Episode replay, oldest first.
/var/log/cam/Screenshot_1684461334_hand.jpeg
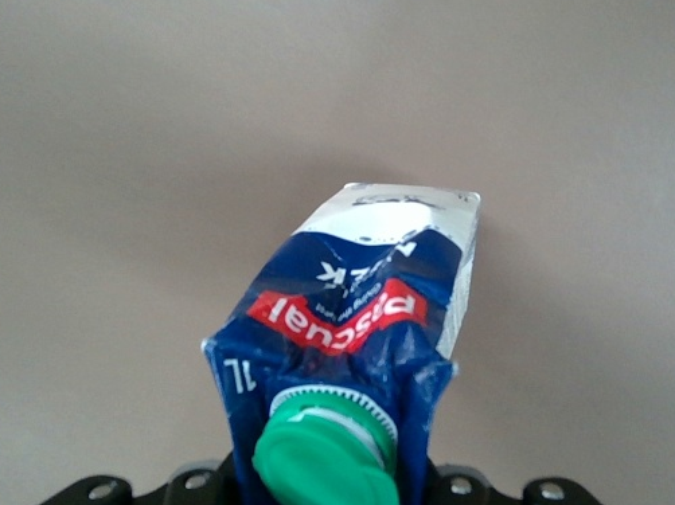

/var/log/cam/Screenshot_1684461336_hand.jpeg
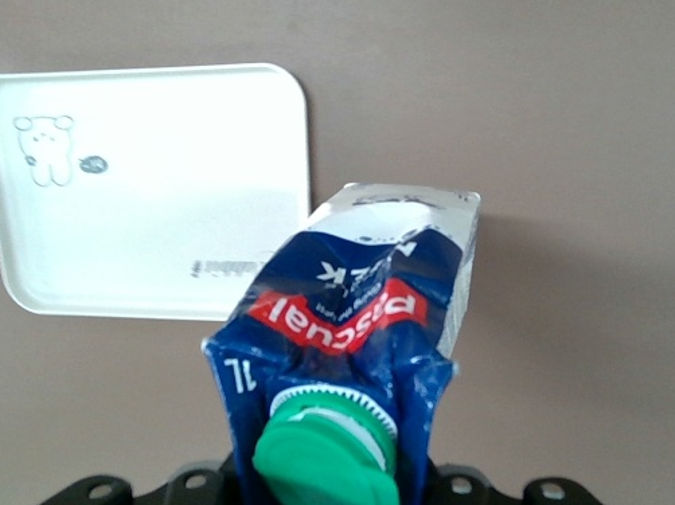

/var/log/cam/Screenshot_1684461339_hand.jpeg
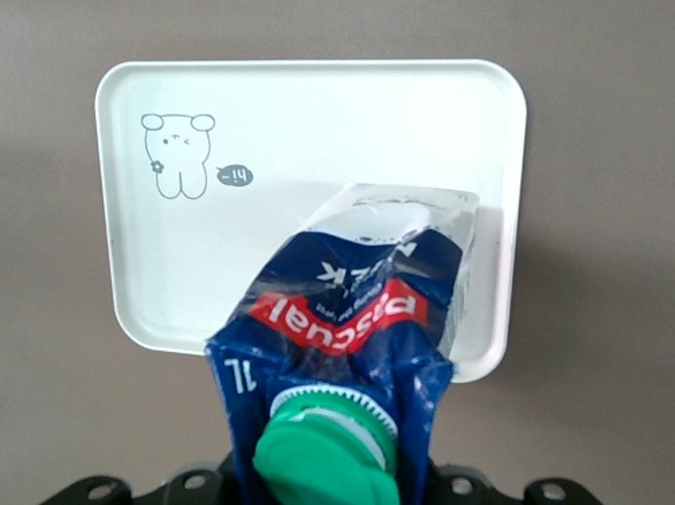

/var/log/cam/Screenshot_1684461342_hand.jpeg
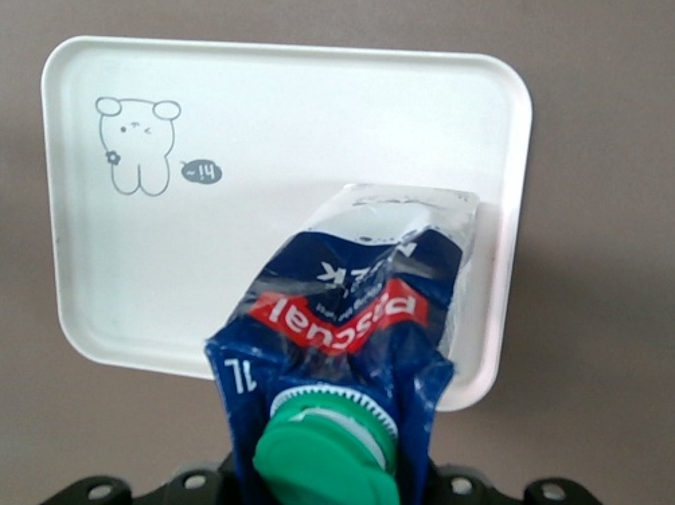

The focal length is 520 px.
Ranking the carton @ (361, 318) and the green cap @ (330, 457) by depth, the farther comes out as the carton.
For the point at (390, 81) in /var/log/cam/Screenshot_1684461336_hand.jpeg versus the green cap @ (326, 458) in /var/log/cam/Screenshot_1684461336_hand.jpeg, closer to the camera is the green cap @ (326, 458) in /var/log/cam/Screenshot_1684461336_hand.jpeg.
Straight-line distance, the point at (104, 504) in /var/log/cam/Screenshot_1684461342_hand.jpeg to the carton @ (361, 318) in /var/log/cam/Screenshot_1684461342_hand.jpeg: 2.7 inches.
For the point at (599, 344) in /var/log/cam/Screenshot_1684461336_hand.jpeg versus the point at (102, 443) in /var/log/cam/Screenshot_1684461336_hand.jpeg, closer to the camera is the point at (599, 344) in /var/log/cam/Screenshot_1684461336_hand.jpeg.
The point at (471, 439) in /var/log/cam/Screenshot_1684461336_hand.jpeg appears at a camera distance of 18.5 inches.
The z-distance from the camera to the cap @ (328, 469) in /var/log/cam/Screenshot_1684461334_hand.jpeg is 4.3 inches.
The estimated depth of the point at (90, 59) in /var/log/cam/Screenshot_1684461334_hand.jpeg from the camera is 14.1 inches.
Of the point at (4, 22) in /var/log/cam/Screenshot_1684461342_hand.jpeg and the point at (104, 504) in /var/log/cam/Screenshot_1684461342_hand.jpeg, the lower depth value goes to the point at (104, 504) in /var/log/cam/Screenshot_1684461342_hand.jpeg.
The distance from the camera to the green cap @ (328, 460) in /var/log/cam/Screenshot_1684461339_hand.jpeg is 4.4 inches.
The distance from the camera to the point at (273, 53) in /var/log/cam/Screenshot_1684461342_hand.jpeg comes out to 12.7 inches.
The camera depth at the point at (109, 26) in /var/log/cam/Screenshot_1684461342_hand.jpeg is 13.4 inches.
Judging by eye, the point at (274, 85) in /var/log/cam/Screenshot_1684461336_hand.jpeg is 17.1 inches from the camera.
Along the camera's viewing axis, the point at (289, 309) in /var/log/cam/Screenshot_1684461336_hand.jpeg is 5.4 inches out.
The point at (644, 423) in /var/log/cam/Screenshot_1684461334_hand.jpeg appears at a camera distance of 13.8 inches.
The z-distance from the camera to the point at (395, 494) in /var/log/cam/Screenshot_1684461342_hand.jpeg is 4.3 inches.
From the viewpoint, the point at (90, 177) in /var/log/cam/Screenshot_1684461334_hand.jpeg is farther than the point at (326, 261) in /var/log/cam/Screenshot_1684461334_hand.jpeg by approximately 8.1 inches.
